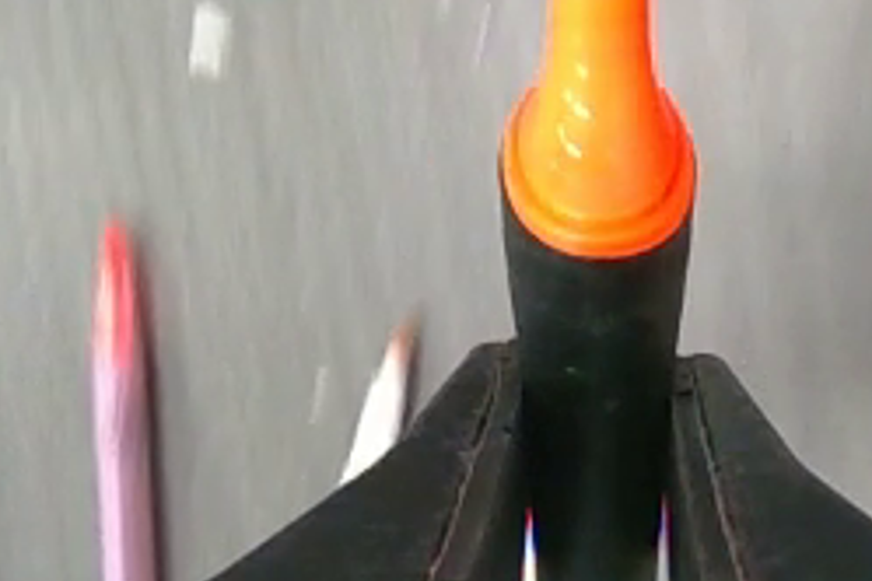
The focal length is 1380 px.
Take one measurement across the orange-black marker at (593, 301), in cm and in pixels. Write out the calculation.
True size ≈ 1.5 cm
Opposite edges: (513, 301), (681, 301)
Size in pixels = 681 - 513 = 168 px
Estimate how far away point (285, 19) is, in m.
0.285
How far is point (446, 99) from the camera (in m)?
0.278
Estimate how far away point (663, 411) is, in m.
0.130
